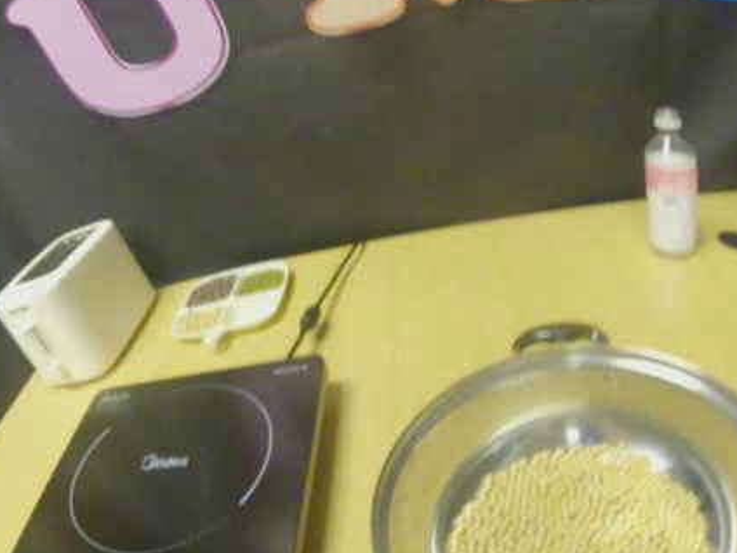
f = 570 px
What's the length of the vector from the surface at [466, 379] to the surface at [524, 466] in cm? Number only.
=> 8.9
i need the depth for the surface at [699, 456]
I need it in cm. Number only.
=> 32.8
If I drew a straight line from the surface at [699, 456] to the surface at [155, 230], how long would it be in cm? Number only.
=> 75.1
The surface at [574, 11] from the surface at [160, 536], distance in cm? Number only.
=> 77.0
Tell me the distance from the camera to the surface at [524, 466]. I need it in cm. Number only.
=> 38.5
Estimate depth: the surface at [155, 230]. I need it in cm. Number only.
=> 78.9
